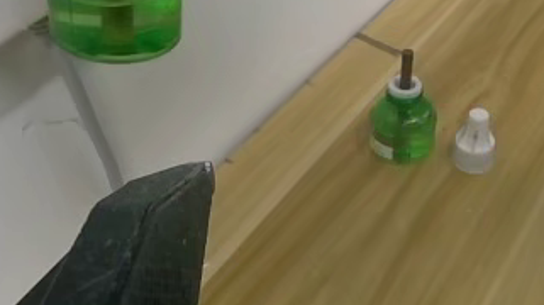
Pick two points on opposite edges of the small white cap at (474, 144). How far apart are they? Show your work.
Real size ~ 4.1 cm
Edges: (474, 109), (474, 173)
Size in pixels = 173 - 109 = 64 px
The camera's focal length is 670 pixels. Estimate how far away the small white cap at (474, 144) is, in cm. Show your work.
Depth = focal length * real size / size in pixels = 670 * 4.1 / 64 = 42.9 cm
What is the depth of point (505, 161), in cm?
43.4
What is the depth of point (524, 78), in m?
0.497
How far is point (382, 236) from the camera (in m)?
0.393
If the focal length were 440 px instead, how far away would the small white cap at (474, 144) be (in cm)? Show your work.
Depth = focal length * real size / size in pixels = 440 * 4.1 / 64 = 28.2 cm
